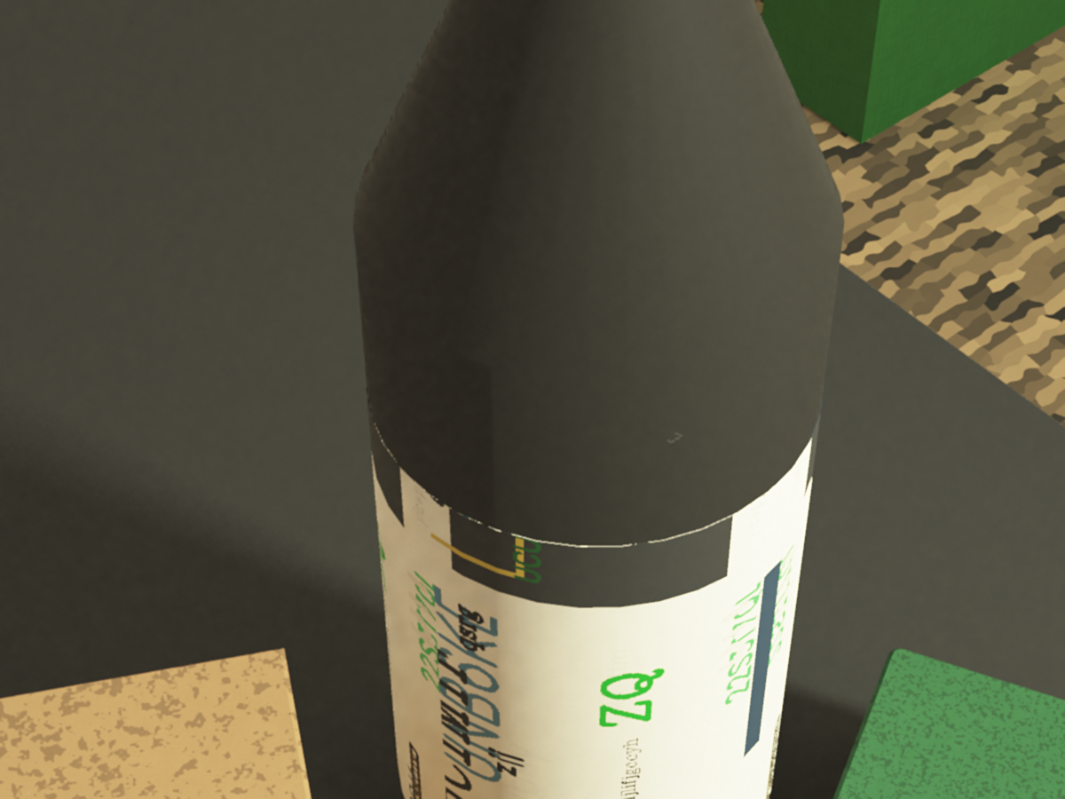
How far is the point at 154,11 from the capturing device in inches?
27.05

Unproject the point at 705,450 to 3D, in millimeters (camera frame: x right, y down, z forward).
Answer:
(26, 8, 327)

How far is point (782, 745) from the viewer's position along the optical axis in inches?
19.41

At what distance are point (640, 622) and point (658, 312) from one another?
6.5cm

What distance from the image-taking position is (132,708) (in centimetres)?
37.9

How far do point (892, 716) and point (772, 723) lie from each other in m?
0.058

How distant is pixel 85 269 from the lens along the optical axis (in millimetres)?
604

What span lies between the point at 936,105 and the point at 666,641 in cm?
151.4

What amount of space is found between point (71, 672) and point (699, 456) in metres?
0.230

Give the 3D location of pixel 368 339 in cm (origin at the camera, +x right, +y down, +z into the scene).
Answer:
(-2.6, -0.9, 34.2)

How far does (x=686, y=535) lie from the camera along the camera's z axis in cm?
34.0

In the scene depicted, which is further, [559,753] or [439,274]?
[559,753]

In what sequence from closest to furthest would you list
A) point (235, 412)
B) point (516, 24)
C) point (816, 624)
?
point (516, 24) < point (816, 624) < point (235, 412)

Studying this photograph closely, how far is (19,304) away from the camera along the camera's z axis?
59.4 cm

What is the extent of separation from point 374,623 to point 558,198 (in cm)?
23.4

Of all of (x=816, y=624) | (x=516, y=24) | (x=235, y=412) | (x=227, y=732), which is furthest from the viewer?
(x=235, y=412)

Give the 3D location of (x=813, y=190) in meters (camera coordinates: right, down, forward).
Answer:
(0.042, -0.031, 0.323)

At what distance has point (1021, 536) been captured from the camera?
53.5 centimetres

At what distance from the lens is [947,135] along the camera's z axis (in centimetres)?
178.5

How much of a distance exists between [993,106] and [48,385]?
1.361 metres

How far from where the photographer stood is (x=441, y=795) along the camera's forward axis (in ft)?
1.341

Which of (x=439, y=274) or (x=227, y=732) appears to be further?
(x=227, y=732)
